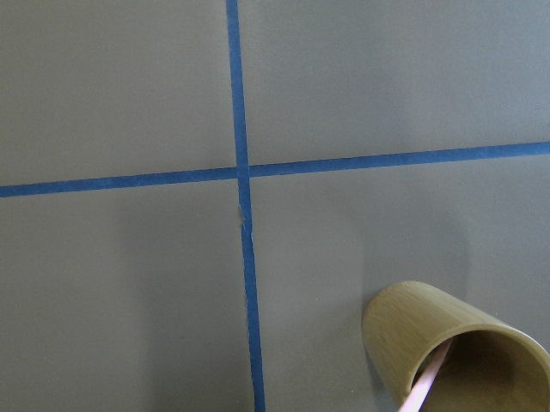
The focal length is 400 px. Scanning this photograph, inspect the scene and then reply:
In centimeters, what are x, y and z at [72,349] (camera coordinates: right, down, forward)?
(-17.8, 12.7, 34.8)

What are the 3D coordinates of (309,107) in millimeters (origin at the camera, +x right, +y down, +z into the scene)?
(29, -83, 341)

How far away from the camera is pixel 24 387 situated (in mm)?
349

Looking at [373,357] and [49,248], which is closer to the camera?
[373,357]

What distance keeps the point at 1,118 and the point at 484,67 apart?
1.386 ft

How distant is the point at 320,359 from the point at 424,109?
0.230 meters

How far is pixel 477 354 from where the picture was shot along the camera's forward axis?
290mm

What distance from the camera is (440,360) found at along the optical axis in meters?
0.256

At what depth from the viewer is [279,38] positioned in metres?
0.343

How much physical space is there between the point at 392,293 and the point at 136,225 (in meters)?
0.222

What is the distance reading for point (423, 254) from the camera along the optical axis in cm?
33.5

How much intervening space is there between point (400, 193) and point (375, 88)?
0.092 meters

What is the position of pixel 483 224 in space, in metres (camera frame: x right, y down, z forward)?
(0.174, 0.017, 0.333)

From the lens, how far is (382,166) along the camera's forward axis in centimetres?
33.8

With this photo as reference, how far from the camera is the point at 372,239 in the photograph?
0.337 m

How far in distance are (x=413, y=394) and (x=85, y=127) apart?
32.5 cm

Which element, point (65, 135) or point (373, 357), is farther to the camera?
point (65, 135)

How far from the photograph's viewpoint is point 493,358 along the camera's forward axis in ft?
0.879

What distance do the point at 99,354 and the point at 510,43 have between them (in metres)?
0.442

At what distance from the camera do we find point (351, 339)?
0.337 m

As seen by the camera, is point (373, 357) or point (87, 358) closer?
point (373, 357)
